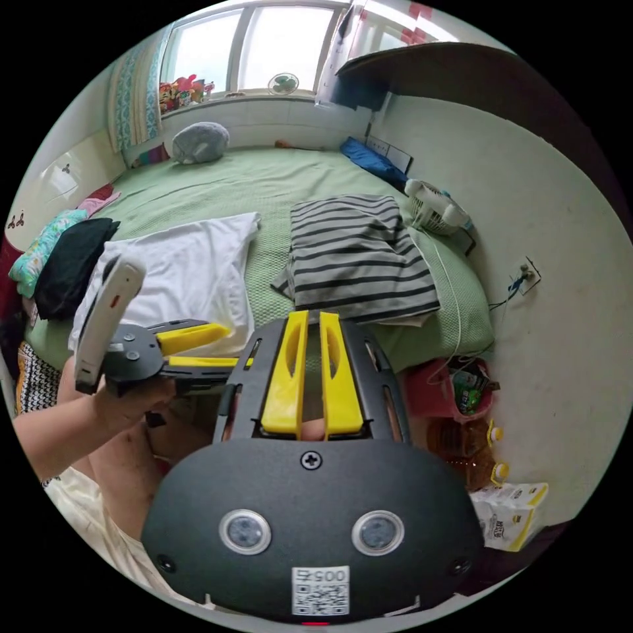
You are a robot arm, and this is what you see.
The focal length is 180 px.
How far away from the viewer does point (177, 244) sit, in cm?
36.5 cm
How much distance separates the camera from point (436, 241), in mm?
523 mm
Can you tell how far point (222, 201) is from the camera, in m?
0.491 m
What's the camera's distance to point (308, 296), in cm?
31.5 cm
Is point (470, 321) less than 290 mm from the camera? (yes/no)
no
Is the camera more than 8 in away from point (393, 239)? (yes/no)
yes
